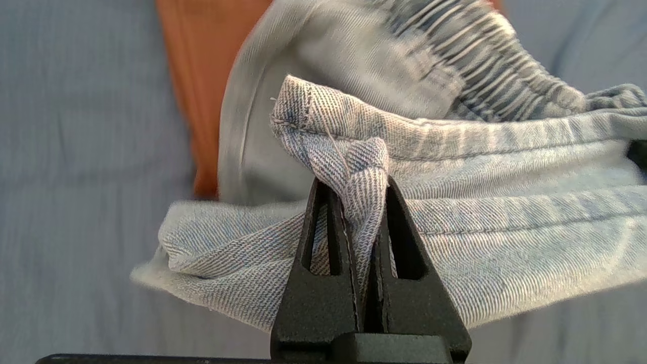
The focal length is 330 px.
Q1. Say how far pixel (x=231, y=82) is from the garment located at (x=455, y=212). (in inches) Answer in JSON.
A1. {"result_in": 6.5}

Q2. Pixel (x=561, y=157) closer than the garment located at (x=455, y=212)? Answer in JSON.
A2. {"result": false}

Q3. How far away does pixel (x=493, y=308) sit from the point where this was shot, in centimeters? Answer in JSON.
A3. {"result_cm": 12.7}

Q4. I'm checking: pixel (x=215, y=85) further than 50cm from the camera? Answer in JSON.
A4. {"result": false}

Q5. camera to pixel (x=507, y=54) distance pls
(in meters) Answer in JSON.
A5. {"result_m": 0.225}

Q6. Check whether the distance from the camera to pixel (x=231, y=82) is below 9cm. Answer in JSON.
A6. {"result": false}

